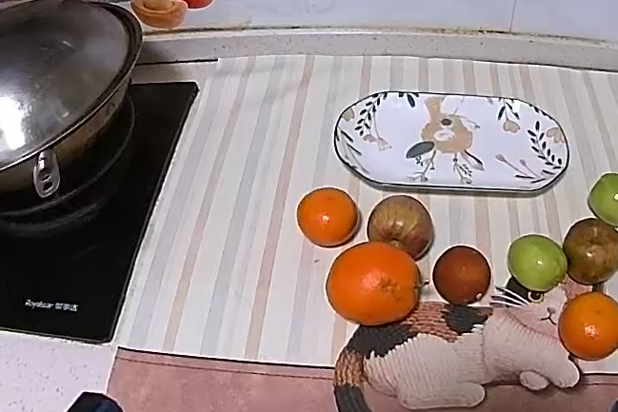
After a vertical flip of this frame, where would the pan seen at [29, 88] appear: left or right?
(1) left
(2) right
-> 1
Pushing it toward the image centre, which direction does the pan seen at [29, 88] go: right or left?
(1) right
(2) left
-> 1
